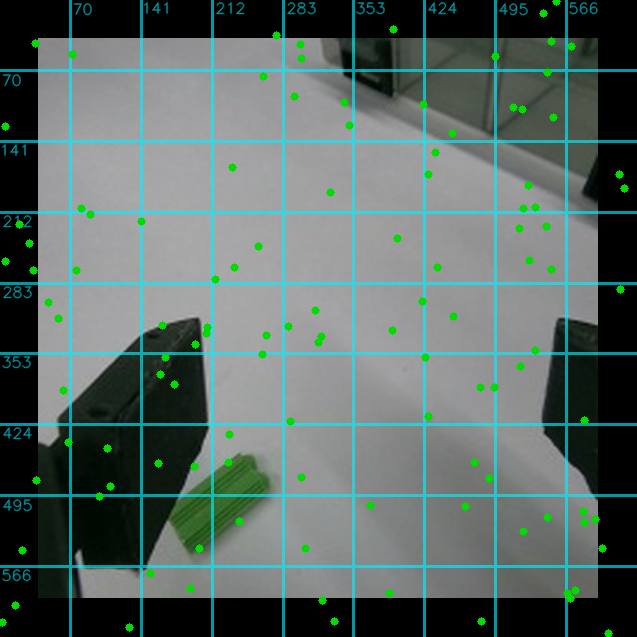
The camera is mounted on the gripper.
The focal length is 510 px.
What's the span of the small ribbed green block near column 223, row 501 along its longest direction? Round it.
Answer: Best guess, 1 inch.
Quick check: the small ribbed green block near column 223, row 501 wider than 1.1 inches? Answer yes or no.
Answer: No
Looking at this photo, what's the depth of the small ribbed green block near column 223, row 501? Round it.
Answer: It's 5 inches away.
